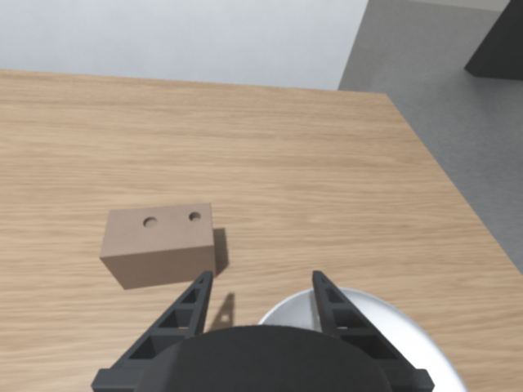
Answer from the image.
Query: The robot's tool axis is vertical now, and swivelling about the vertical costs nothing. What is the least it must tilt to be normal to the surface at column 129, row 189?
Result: 0°.
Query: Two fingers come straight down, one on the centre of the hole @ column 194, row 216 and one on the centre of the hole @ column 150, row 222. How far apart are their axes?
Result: 2.8 centimeters.
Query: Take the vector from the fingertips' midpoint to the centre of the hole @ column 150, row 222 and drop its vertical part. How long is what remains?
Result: 8.1 centimeters.
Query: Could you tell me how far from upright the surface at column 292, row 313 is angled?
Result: 62°.
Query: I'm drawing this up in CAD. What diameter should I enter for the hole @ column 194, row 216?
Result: 0.8 centimeters.
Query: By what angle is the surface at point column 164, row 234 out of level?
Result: 0°.
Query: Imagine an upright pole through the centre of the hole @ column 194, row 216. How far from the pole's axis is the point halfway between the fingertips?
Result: 6.3 centimeters.
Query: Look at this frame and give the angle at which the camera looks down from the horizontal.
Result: 49°.
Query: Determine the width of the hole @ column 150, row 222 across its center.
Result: 0.9 centimeters.
